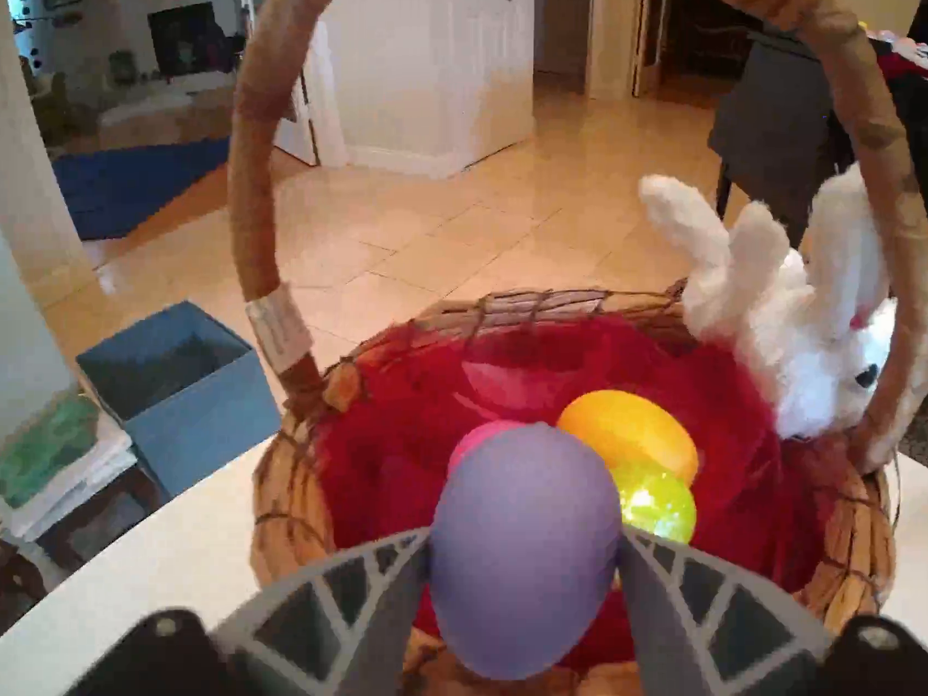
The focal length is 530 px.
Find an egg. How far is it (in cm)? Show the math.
Position in the image: (528, 520)
Opposite edges: (500, 678), (544, 424)
Span in the image = √((544 − 500)² + (678 − 424)²) = 258 px
Physical span ≈ 5.9 cm
Depth = focal length × physical span ÷ span in the image = 530 × 5.9 ÷ 258 = 12.1 cm
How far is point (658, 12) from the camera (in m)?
4.106
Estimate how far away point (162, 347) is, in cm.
133.5
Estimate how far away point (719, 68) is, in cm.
440.1
